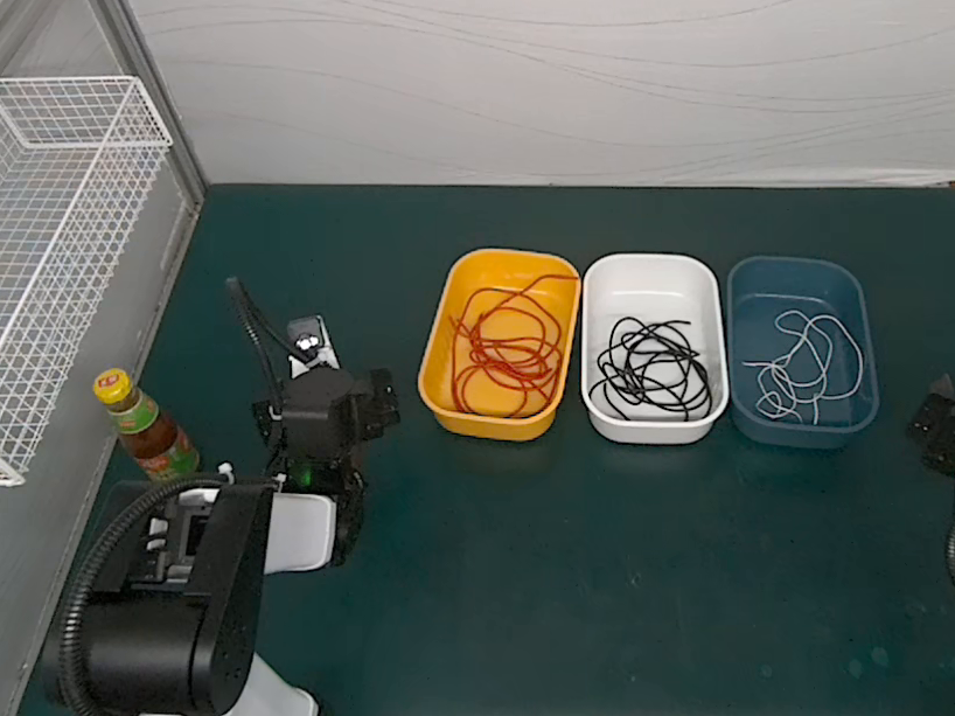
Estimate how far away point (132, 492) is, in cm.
50.5
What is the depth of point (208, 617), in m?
0.459
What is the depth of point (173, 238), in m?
1.207
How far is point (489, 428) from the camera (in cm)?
97.5
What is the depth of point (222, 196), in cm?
124.3
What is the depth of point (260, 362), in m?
0.697
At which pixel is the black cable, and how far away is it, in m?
(646, 363), 1.024 m
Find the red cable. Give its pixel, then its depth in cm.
(510, 350), 105.6 cm
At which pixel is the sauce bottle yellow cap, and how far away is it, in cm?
(152, 440), 85.6 cm
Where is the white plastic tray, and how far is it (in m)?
(655, 325), 1.068 m
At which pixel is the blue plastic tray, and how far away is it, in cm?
(803, 342), 104.3 cm
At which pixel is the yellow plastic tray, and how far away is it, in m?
(496, 347), 1.016 m
